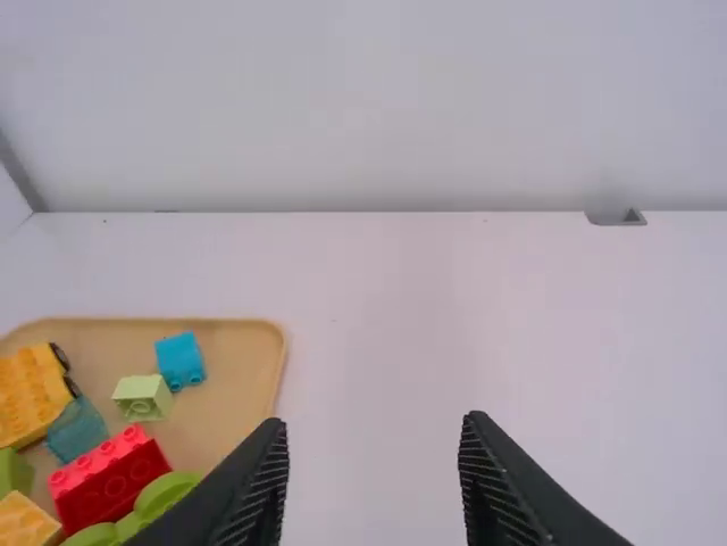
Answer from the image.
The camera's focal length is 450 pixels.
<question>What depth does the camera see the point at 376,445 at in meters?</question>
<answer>0.326</answer>
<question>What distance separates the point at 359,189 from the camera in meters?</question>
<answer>0.569</answer>
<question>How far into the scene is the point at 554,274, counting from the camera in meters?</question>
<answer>0.461</answer>
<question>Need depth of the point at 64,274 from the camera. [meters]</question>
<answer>0.489</answer>
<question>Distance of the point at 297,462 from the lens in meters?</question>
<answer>0.318</answer>
